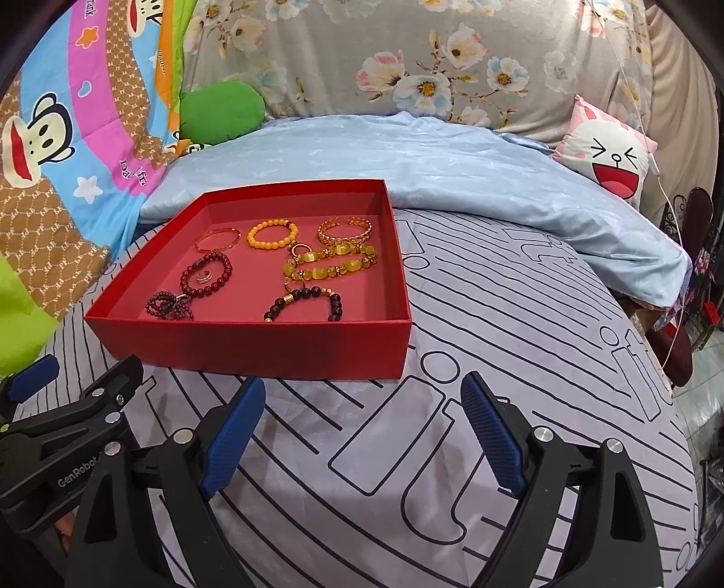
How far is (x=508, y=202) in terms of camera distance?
0.331 meters

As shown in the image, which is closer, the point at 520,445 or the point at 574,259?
the point at 520,445

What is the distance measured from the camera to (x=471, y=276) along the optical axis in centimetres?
24.3

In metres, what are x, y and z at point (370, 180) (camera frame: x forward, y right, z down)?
(0.308, 0.008, -0.146)

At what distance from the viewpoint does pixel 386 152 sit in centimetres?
48.0

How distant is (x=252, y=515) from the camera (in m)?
0.103

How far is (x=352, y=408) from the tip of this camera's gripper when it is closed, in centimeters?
3.2

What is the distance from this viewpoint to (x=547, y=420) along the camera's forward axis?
136 mm

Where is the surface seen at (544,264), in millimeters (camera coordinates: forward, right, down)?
(265, 202, -45)

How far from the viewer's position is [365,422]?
0.476ft

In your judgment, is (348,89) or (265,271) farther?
(348,89)

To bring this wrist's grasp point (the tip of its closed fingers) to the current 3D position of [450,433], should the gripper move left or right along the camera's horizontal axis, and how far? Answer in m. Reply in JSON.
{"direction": "right", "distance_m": 0.047}

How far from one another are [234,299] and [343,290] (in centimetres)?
9.4

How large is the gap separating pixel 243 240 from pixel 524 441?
319 mm

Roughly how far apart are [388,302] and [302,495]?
145 mm

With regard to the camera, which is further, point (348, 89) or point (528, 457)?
point (348, 89)

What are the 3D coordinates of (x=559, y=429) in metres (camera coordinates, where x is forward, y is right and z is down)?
(0.130, 0.121, 0.077)

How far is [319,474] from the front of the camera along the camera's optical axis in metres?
0.123

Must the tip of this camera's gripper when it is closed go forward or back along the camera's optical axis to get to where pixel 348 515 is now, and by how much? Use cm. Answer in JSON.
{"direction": "back", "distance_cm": 2.2}

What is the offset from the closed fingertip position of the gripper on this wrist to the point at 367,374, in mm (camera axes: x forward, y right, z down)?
(30, 1, 4)

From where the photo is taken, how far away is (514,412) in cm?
7.8

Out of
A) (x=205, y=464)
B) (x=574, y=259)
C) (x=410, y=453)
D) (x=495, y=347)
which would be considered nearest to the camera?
(x=205, y=464)

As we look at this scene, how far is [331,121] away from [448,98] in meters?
0.454

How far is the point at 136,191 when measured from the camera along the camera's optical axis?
375 mm

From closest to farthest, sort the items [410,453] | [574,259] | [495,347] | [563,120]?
1. [410,453]
2. [495,347]
3. [574,259]
4. [563,120]

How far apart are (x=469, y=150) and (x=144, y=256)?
67.3cm

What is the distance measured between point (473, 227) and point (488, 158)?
0.350m
